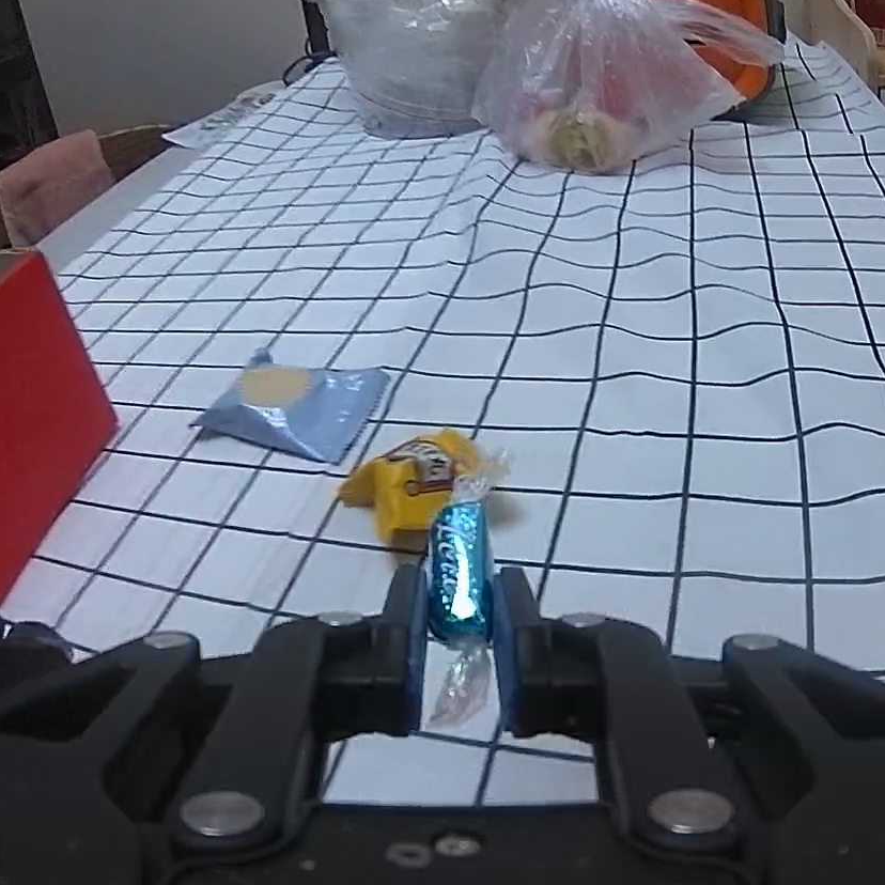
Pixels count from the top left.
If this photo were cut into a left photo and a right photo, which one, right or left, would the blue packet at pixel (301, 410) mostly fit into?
left
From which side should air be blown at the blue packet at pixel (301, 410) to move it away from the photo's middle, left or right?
right
